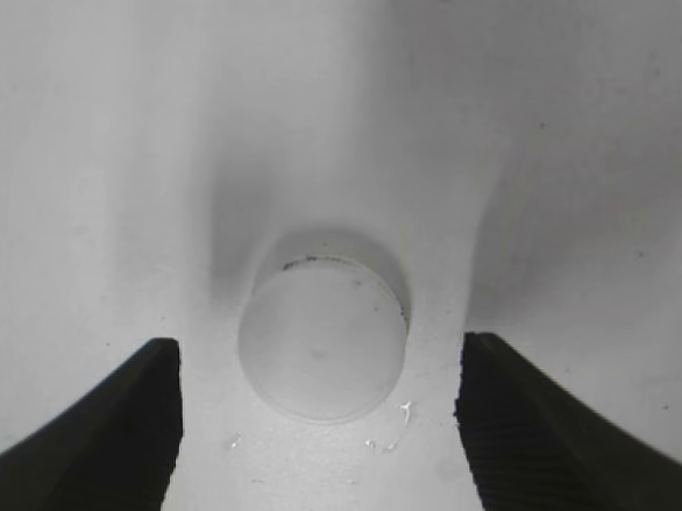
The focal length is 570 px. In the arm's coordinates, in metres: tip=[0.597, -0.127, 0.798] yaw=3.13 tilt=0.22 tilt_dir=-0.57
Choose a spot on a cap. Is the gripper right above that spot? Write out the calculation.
Cap: pixel (322, 340)
Going straight down, the gripper lands at: (338, 330)
Offset right in the picture ~ -0.004 m
Offset up in the picture ~ -0.003 m
Picture right, in the arm's axes = (cos(yaw), sin(yaw)) = (cos(3.13), sin(3.13)) = (-1.000, 0.012)
Picture up, in the arm's axes = (-sin(yaw), cos(yaw)) = (-0.012, -1.000)
Move = offset right * picture right + offset up * picture up = -0.004 * (-1.000, 0.012) + (-0.003) * (-0.012, -1.000) = (0.004, 0.003) m
Target = tip + move = (0.597, -0.127) + (0.004, 0.003) = (0.601, -0.124) m
Length of the move = sqrt(0.004**2 + 0.003**2) = 0.005 m
Lined up (within 0.02 m)? 0.005 < 0.02, so yes
